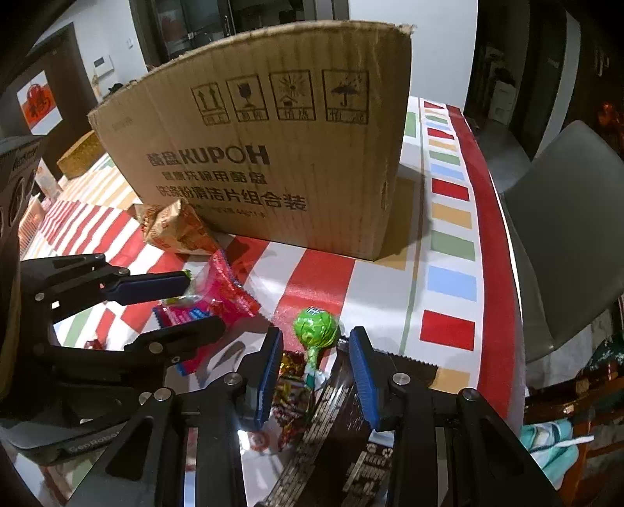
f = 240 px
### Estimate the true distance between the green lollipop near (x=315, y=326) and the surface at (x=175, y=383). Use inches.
4.3 inches

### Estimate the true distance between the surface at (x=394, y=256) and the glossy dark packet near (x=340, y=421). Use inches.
4.7 inches

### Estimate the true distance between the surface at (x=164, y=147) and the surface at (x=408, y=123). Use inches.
13.2 inches

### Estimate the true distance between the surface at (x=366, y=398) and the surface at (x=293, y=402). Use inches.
2.0 inches

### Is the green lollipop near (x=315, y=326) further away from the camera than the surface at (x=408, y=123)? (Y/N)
N

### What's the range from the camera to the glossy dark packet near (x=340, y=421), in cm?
10.5 centimeters

